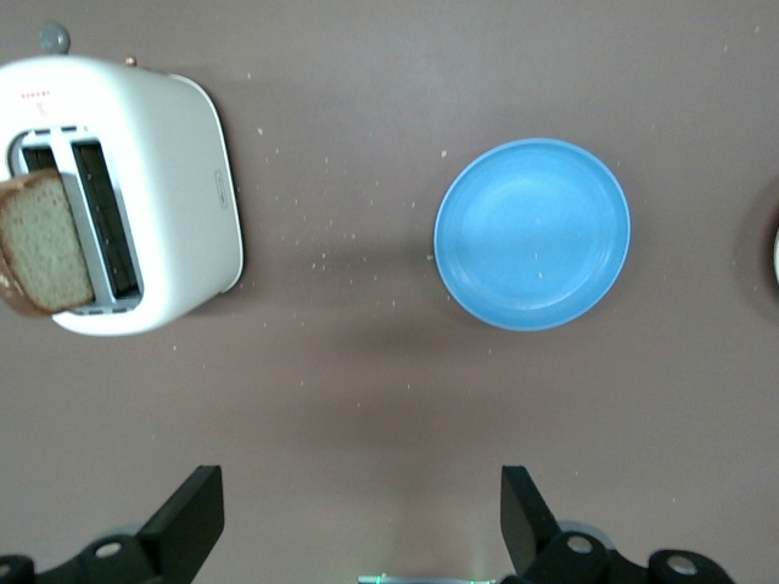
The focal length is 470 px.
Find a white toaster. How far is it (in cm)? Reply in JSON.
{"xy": [171, 181], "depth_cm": 39.2}
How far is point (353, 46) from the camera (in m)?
0.467
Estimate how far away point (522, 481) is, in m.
0.136
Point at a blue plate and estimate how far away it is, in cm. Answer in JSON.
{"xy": [532, 234], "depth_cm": 50.1}
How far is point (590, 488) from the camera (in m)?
0.597
